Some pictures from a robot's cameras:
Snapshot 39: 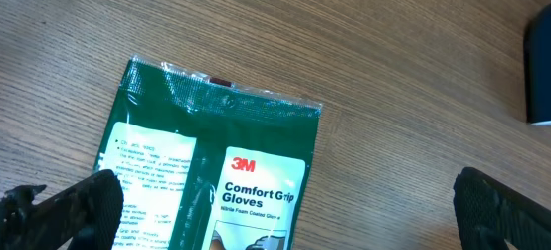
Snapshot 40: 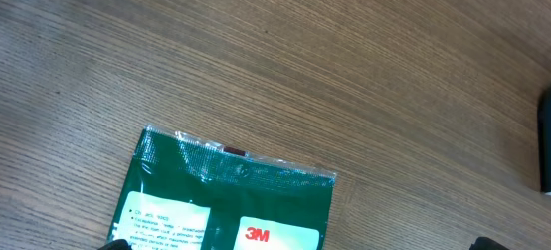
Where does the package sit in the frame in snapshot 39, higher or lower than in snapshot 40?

higher

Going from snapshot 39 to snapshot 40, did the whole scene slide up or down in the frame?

down

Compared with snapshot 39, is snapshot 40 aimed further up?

yes

